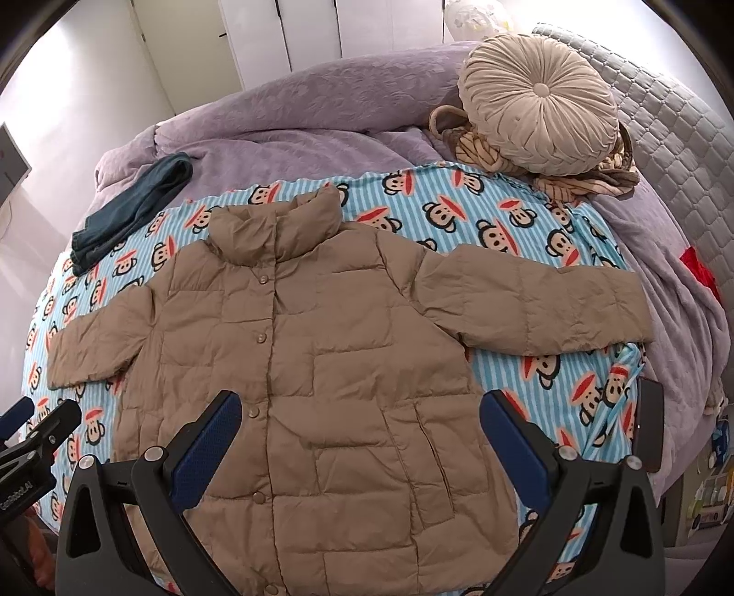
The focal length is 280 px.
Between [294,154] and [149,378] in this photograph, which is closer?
[149,378]

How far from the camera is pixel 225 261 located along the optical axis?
0.428 m

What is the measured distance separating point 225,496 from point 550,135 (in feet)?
2.539

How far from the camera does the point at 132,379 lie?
0.337 m

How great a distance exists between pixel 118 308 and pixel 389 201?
0.562m

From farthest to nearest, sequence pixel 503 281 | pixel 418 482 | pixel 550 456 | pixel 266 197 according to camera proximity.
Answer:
1. pixel 266 197
2. pixel 503 281
3. pixel 418 482
4. pixel 550 456

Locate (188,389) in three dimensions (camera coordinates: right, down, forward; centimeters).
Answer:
(-23.5, 10.3, 32.9)

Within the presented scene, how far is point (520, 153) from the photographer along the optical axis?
43.1cm

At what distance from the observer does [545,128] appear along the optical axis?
37.0cm

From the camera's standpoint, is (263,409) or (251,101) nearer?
(263,409)

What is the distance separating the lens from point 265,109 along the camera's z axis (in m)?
0.608

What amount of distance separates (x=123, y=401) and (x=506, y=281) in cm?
63.0

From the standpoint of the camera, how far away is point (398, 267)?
40.5cm

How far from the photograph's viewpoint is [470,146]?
49.7 centimetres

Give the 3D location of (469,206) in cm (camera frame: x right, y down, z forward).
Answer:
(20.2, -19.8, 46.3)

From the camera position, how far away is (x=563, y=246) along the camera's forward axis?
0.410m

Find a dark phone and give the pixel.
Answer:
(648, 426)

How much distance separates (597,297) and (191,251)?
703 millimetres
